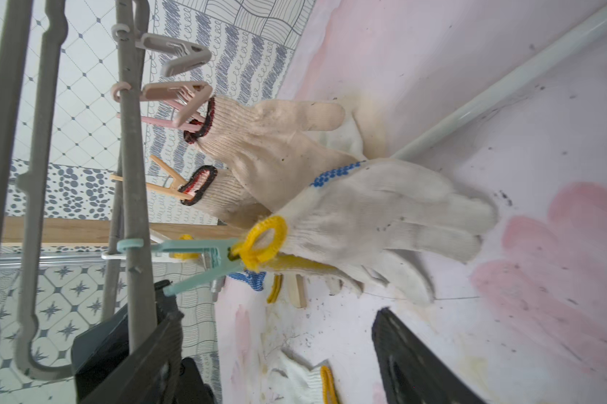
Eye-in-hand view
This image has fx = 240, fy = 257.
Q: How far in front of the end effector tip, along its axis, is the plain white knitted glove located at (377, 206)?
A: 9.8 cm from the fingertips.
Q: sideways and vertical correction to aim the gripper at the cream glove located at (256, 138)?
A: 1.9 cm left and 2.7 cm up to line up with the cream glove located at (256, 138).
Q: fingertips to the cream glove located at (256, 138), forward component along the gripper's axis only?
A: Roughly 14.7 cm.
Q: Is the target, the plain white knitted glove located at (377, 206), left or right of where the fingers are?
A: I'd say right.
